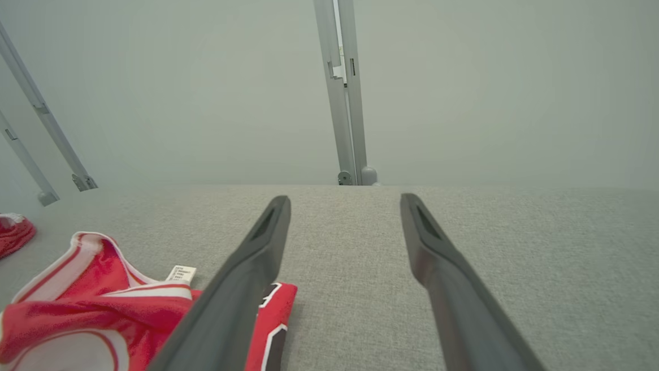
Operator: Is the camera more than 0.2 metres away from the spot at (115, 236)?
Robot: Yes
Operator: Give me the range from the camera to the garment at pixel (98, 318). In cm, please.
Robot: 16.5 centimetres
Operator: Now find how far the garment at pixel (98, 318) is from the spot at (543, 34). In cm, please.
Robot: 70.3 centimetres
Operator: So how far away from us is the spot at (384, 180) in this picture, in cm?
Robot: 71.7 centimetres
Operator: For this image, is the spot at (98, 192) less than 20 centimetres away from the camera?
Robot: No
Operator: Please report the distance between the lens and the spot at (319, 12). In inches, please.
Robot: 21.7 inches
